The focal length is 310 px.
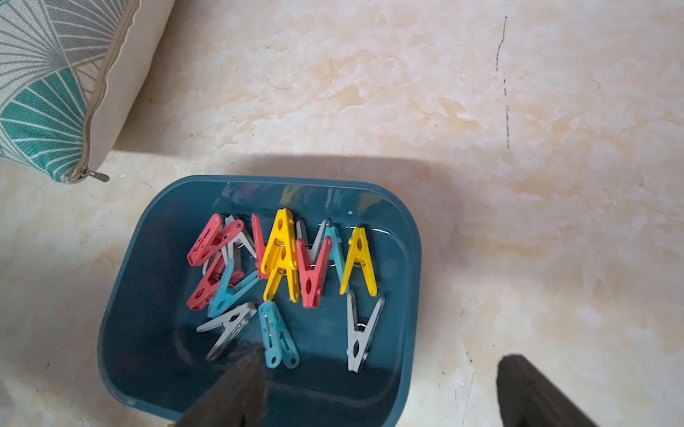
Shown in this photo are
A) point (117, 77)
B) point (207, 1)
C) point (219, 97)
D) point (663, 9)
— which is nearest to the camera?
point (663, 9)

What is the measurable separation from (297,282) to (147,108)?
1.084ft

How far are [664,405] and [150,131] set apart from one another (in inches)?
22.00

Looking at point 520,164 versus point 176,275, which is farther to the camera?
point 176,275

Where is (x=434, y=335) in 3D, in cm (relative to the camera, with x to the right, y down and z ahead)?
(7.4, 9.0, 24.0)

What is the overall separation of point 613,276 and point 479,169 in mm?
127

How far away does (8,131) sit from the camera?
0.946 feet

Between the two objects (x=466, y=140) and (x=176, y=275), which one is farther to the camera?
(x=176, y=275)

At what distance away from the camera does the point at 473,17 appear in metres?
0.320

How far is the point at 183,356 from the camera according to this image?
30.0cm

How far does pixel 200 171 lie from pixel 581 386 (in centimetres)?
40.5

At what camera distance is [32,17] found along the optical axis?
0.304 meters

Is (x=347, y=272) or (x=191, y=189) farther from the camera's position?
(x=191, y=189)

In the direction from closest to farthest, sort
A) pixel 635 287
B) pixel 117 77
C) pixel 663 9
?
pixel 635 287, pixel 663 9, pixel 117 77

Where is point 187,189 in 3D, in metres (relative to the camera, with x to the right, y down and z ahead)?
(-0.136, -0.021, 0.293)

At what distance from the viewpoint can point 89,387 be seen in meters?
0.334

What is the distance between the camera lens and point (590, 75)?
261mm

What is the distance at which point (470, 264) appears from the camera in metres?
0.247

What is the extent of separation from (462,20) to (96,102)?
1.250 ft

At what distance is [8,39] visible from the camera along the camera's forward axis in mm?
296

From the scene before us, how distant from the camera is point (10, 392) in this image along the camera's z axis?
0.364 meters

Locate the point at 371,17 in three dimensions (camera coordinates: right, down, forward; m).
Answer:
(0.037, -0.221, 0.367)

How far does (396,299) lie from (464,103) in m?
0.190
